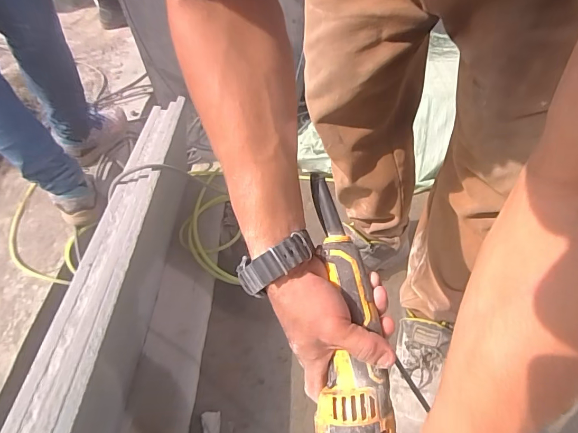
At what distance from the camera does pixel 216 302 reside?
84.6 cm

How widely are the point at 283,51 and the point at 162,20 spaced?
43.13 inches

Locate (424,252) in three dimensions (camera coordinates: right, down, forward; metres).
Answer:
(0.228, 0.061, 0.614)

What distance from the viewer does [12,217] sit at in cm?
116.1

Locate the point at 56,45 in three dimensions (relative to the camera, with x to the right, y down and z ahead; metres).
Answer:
(-0.585, -0.432, 1.055)

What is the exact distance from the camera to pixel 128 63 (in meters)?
1.833

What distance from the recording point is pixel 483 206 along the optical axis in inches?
17.60

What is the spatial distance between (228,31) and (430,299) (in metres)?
0.485

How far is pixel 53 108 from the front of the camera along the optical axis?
3.685 ft

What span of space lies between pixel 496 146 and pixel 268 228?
26.6 centimetres

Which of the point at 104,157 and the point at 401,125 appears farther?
the point at 104,157

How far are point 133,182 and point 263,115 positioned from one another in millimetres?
520

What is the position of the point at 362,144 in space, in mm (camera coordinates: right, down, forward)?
(118, -112, 596)

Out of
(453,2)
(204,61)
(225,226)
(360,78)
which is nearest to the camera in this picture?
(204,61)

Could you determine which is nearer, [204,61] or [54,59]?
[204,61]

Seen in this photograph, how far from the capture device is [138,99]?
1602 millimetres

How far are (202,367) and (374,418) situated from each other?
531mm

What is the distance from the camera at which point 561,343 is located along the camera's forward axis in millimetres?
169

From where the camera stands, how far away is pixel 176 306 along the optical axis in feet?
2.722

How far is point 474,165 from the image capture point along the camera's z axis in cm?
43.4

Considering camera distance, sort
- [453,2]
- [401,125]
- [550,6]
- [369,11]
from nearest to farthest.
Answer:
[550,6] < [453,2] < [369,11] < [401,125]

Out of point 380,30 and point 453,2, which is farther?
point 380,30

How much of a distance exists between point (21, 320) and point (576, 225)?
3.510 ft
